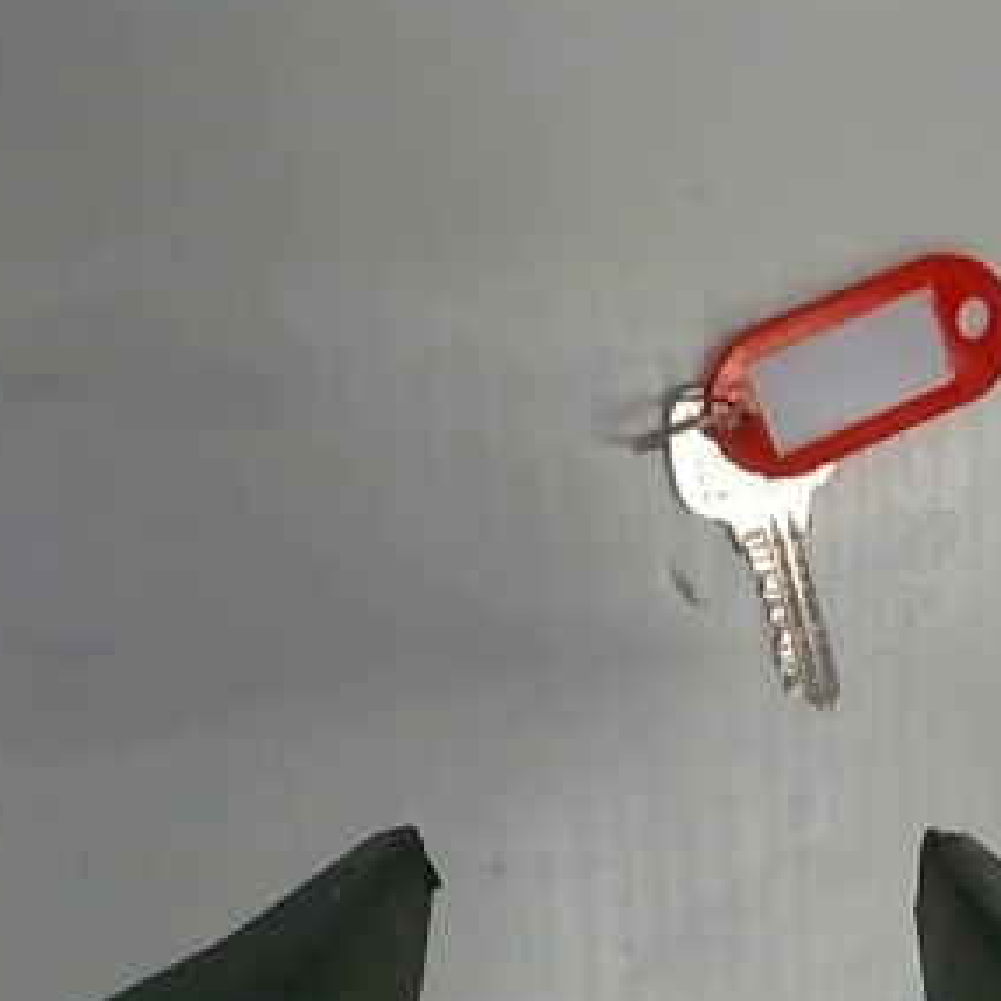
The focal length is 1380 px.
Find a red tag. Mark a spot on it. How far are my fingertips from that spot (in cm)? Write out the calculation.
Where the fingertips would meet: pixel (668, 862), depth ≈ 14.9 cm
Red tag: pixel (904, 348), depth ≈ 20.2 cm
Ahead = object depth - fingertip depth = 20.2 - 14.9 = 5.3 cm
Right of the fingertips ≈ 3.4 cm
Down from the fingertips ≈ -6.9 cm
Straight-line distance = sqrt(ahead^2 + right^2 + down^2) = sqrt(5.3^2 + 3.4^2 + (-6.9)^2) = 9.3 cm
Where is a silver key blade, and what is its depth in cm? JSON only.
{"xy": [764, 509], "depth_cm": 20.3}
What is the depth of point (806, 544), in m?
0.207
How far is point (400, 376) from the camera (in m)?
0.190
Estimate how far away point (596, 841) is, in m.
0.212
